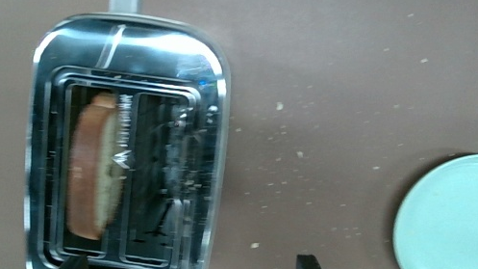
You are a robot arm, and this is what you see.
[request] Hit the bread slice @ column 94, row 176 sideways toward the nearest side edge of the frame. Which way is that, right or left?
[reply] left
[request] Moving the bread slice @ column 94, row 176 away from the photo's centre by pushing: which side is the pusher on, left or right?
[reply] right
